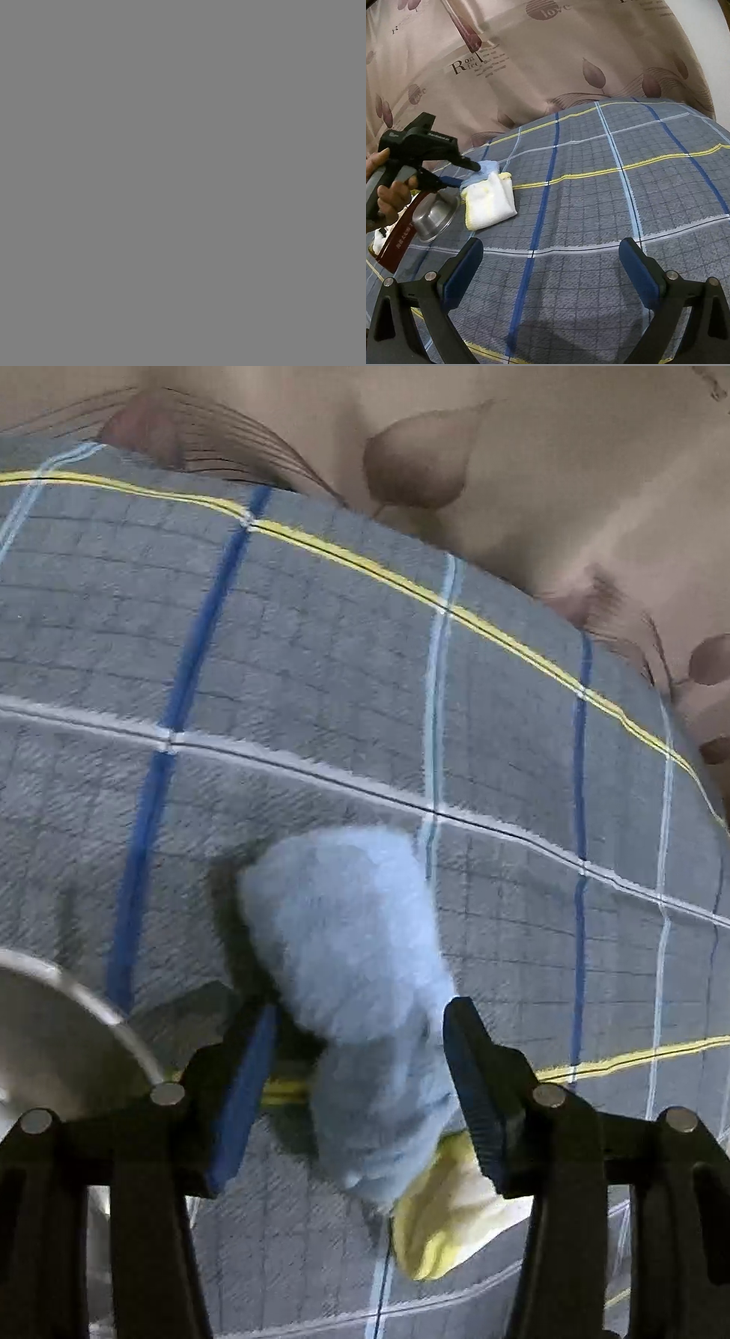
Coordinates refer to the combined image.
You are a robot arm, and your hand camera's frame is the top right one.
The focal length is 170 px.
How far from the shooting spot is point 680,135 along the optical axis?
0.208 m

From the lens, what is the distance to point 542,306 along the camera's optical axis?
0.112m

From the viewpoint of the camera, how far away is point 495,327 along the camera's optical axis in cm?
10.4

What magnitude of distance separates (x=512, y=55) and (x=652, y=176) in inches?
16.69

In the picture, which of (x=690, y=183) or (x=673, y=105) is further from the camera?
(x=673, y=105)

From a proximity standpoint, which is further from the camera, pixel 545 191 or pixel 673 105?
pixel 673 105

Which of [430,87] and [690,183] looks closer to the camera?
[690,183]

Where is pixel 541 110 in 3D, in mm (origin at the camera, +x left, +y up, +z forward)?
(18, 196, 442)

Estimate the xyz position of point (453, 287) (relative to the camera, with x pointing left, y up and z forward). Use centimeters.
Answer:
(4.5, -4.9, 6.1)

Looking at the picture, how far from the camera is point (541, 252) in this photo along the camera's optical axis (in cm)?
15.9

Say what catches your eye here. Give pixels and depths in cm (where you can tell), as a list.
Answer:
- folded white cloth [490,199]: 21.5 cm
- pink patterned curtain [524,70]: 38.1 cm
- dark red box [398,238]
- blue cloth [487,168]
- bedcover [636,182]: 18.2 cm

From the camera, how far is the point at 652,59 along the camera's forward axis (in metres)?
0.307

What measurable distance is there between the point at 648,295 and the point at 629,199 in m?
0.124

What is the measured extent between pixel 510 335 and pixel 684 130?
1.159 feet

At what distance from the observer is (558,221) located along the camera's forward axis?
183 millimetres

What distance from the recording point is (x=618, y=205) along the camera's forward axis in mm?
169

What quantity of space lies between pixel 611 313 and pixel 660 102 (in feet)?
1.418

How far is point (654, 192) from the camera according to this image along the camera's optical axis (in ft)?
0.525
